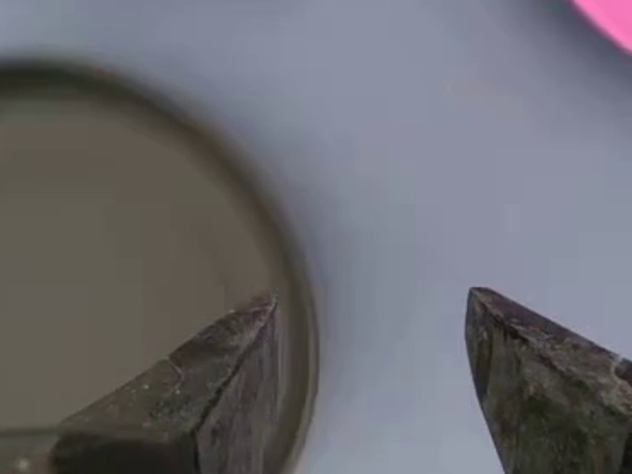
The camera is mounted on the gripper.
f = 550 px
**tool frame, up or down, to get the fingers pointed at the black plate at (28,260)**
Go down.

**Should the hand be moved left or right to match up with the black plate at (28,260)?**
Left, that's it.

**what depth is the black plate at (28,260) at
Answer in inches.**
I'd say 7.9 inches.

